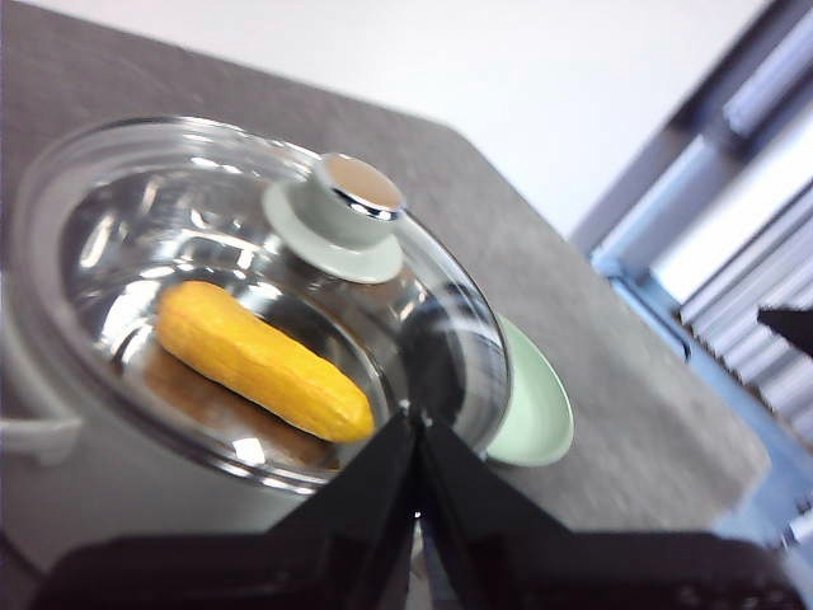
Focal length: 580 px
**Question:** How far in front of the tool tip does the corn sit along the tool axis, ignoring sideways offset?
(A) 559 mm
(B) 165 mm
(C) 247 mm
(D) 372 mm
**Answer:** B

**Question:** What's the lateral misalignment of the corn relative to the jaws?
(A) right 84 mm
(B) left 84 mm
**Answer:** B

